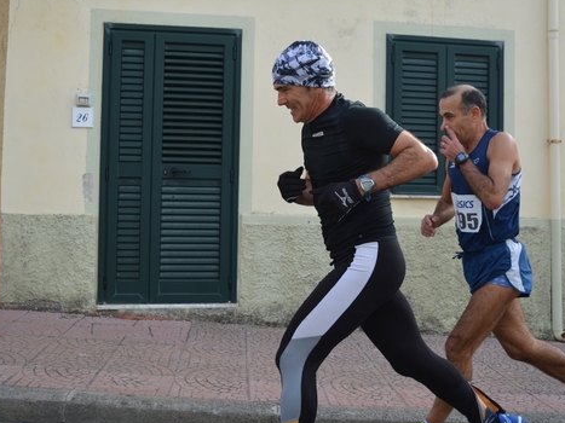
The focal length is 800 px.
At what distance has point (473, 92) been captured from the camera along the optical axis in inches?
163

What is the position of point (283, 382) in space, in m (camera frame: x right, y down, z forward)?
(0.01, 0.71, 3.39)

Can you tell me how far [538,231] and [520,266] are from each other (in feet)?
13.8

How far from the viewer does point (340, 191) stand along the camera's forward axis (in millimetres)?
3252

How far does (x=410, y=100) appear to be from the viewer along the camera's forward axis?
312 inches

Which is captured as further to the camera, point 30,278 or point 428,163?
point 30,278

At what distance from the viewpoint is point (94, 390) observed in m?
4.94

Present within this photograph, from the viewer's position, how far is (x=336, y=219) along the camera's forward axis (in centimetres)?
330

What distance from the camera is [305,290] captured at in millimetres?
7766

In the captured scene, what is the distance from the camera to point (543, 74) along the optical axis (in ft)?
26.4

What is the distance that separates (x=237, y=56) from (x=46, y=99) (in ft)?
5.97

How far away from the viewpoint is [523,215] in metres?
8.01

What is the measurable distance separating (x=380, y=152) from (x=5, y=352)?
12.0ft

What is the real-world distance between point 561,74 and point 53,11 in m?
5.02

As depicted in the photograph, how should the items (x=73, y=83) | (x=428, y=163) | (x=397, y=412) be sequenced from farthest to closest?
(x=73, y=83) > (x=397, y=412) > (x=428, y=163)

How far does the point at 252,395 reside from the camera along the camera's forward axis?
5081 mm

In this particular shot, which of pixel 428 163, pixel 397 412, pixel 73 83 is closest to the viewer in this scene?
pixel 428 163

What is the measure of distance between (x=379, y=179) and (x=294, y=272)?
4.50 meters

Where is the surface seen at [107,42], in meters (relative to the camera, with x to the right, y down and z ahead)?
(-1.65, -1.59, 7.58)

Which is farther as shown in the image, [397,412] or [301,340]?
[397,412]

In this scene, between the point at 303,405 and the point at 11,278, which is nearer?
the point at 303,405

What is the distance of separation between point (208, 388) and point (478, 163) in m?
2.30

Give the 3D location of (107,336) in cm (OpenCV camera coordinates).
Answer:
(-144, 103, 674)
